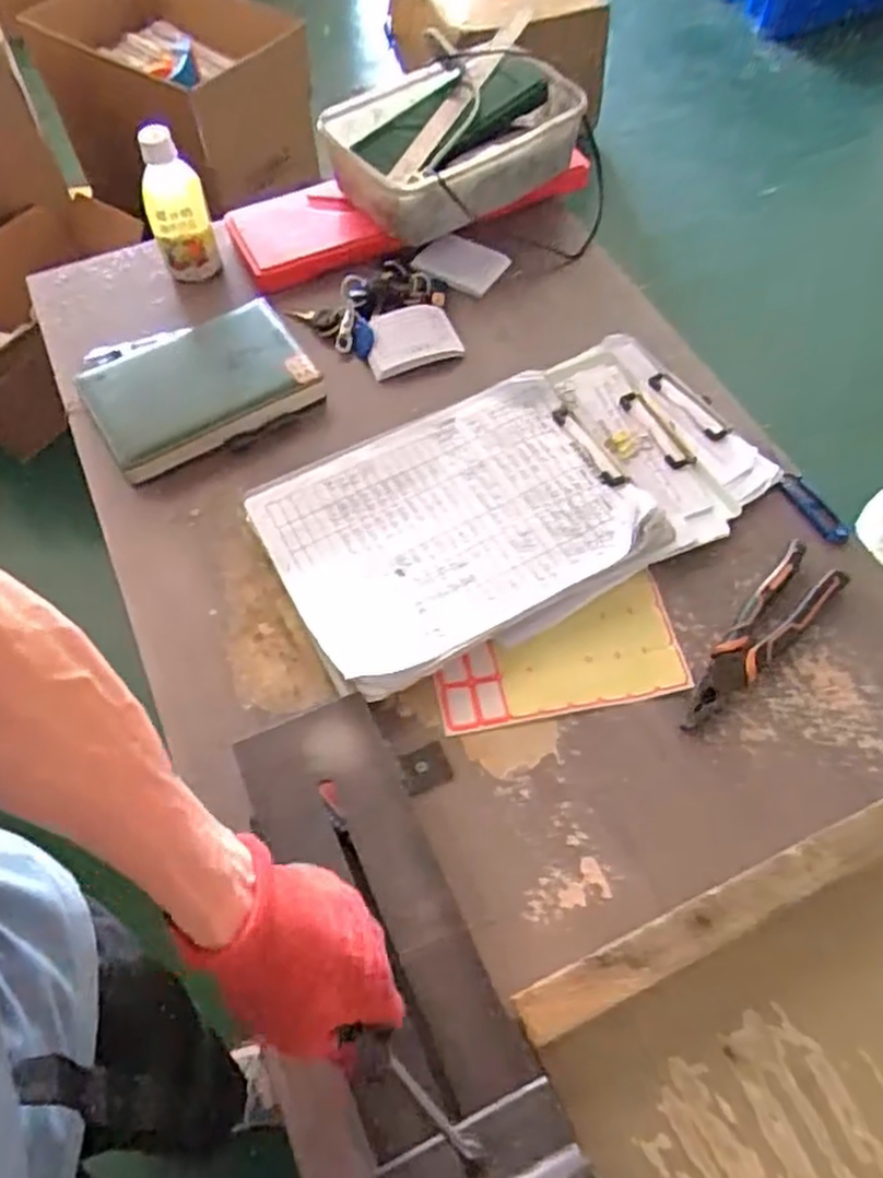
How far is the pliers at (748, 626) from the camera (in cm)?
65.1
